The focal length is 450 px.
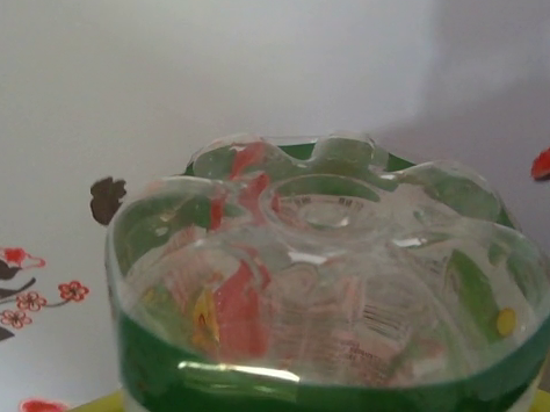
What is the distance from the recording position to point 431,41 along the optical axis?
275 millimetres

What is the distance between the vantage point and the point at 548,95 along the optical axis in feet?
1.001

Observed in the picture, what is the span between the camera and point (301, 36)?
26.6 centimetres

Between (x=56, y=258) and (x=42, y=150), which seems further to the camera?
(x=56, y=258)

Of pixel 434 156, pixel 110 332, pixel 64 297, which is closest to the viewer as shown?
pixel 434 156

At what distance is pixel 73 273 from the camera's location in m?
0.345

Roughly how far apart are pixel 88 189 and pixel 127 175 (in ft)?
0.090

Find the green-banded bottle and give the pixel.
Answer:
[327, 308]

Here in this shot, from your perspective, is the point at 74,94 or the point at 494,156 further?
the point at 494,156

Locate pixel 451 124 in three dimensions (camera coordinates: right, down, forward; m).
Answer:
(0.125, -0.057, 0.310)

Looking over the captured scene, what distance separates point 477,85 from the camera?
0.295 meters

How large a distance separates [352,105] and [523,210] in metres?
0.186

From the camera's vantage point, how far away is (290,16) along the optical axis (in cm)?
25.9

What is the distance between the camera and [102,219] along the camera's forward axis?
32.2 cm

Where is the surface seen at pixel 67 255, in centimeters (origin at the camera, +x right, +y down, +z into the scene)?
(-14.9, 3.6, 33.6)

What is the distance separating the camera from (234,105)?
285mm

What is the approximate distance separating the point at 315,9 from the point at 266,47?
35mm

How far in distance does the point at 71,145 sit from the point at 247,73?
11.9 cm
